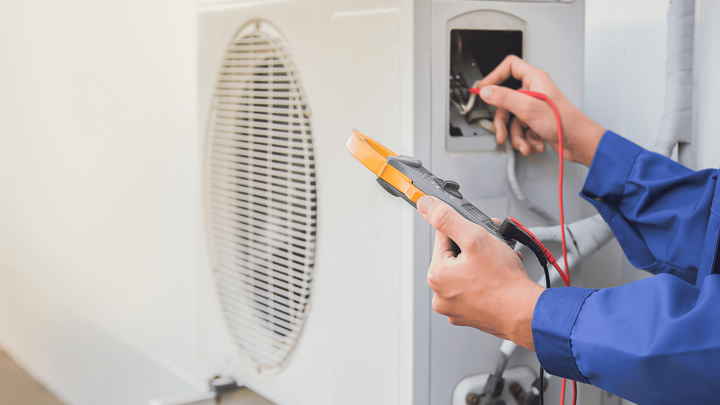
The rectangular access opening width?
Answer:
7.5 cm
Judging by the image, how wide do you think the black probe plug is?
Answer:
1.2 cm
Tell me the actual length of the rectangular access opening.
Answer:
11.6 cm
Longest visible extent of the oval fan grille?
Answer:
44.6 cm
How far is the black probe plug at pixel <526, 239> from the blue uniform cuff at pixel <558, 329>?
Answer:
8.7 cm
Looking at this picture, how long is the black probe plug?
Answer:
5.6 cm
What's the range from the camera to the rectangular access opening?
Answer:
87.2 cm
